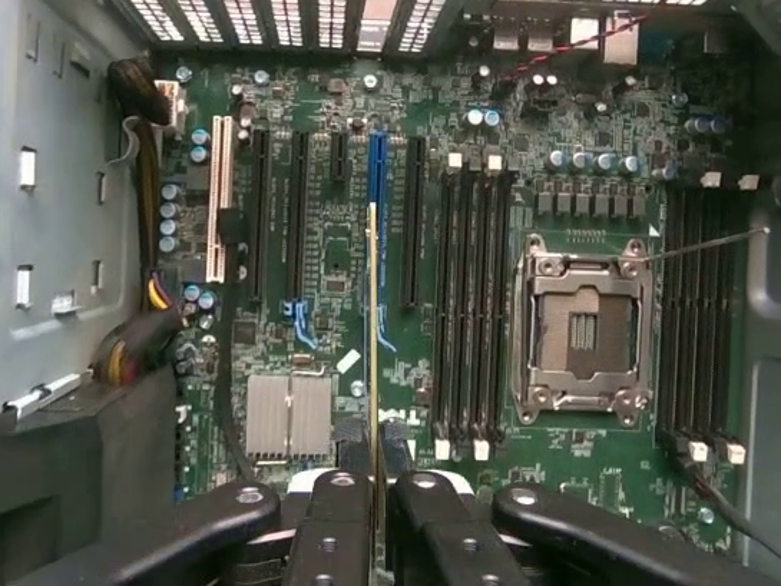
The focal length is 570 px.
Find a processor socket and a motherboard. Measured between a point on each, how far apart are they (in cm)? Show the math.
Processor socket: pixel (582, 305), depth ~ 30.4 cm
Motherboard: pixel (549, 356), depth ~ 30.3 cm
Offset across the image ~ 3.3 cm
Depth offset = 30.4 - 30.3 = 0.1 cm
Distance = sqrt(offset across the image**2 + depth offset**2) = sqrt(3.3**2 + 0.1**2) = 3.3 cm
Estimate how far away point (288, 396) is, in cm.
29.7
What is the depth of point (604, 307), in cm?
30.4
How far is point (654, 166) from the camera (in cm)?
30.8
